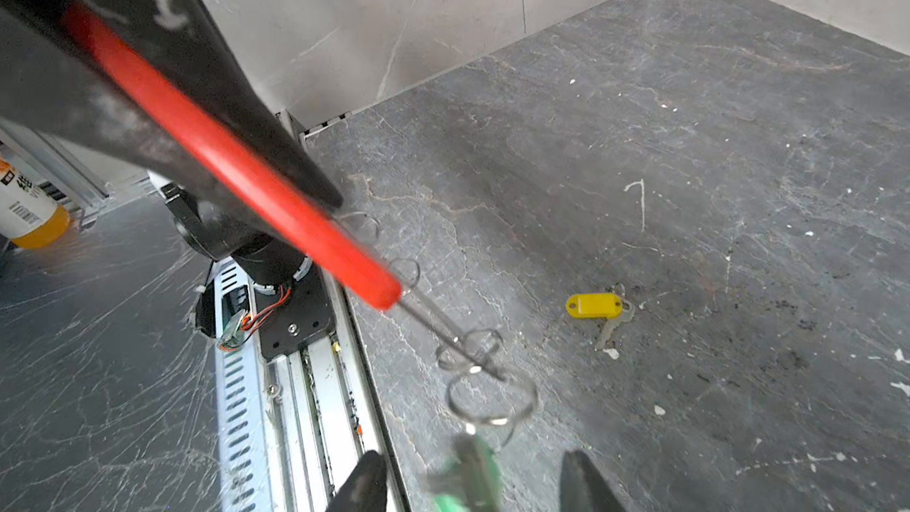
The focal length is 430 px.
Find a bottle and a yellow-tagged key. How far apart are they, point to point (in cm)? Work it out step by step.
Bottle: at (33, 226), depth ≈ 55.9 cm
Yellow-tagged key: at (587, 305), depth ≈ 38.2 cm
Gap across the image ≈ 68.2 cm
Depth gap = 55.9 − 38.2 = 17.7 cm
Straight-line distance = √(gap across the image² + depth gap²) = √(68.2² + 17.7²) = 70.5 cm
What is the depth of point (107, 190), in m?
0.636
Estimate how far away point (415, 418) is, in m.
0.353
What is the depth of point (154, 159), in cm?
8.0
